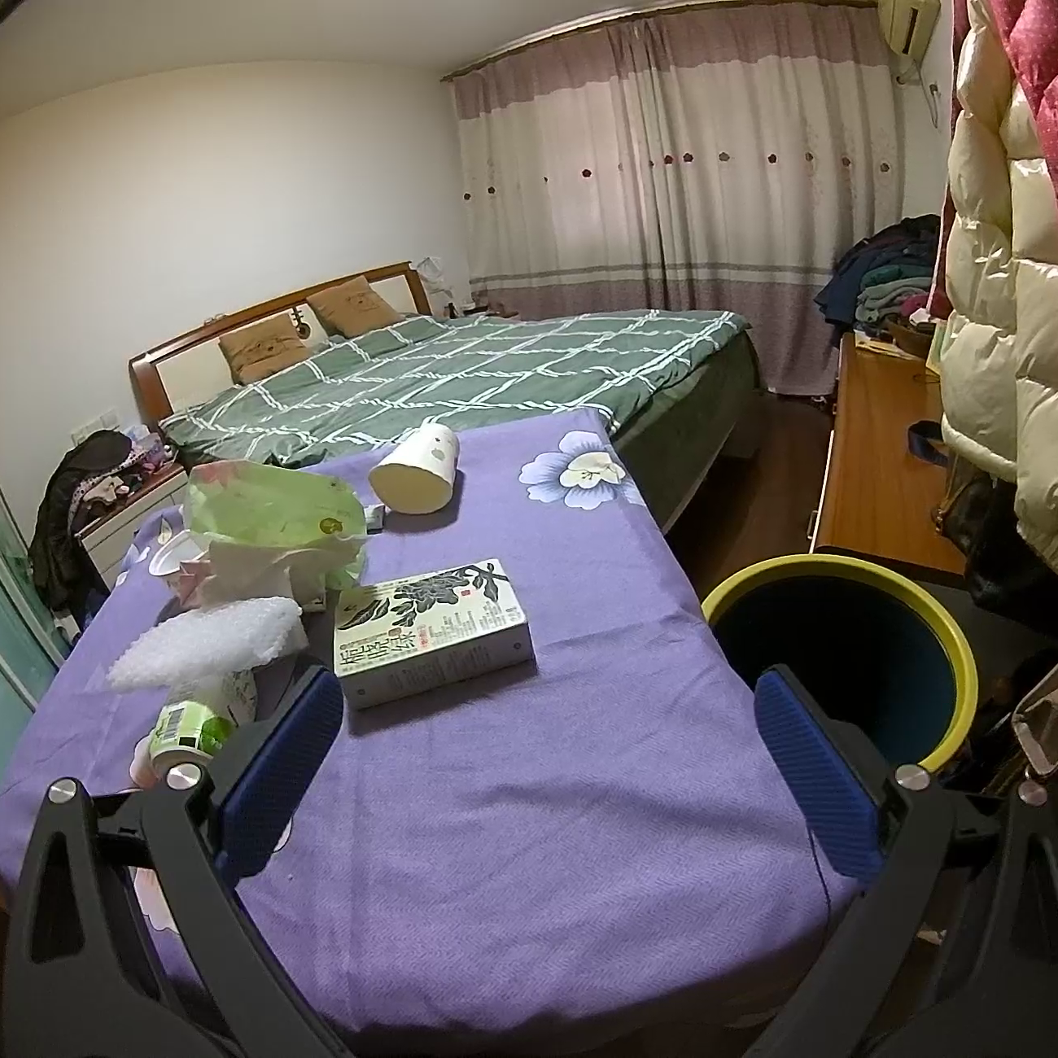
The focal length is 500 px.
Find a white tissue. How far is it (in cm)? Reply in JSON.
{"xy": [237, 637], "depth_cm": 22.7}
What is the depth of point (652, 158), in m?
2.33
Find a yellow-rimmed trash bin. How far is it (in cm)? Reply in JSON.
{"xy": [866, 640], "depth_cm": 38.6}
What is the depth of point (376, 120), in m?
2.32
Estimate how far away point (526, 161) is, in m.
2.71
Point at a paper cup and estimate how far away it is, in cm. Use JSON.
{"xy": [413, 479], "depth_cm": 45.3}
